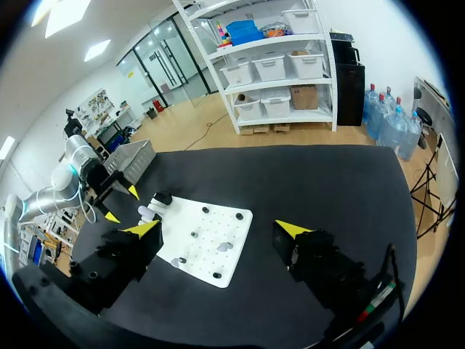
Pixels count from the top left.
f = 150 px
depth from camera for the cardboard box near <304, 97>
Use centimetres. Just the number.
132.9
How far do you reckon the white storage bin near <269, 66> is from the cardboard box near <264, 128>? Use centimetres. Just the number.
73.4
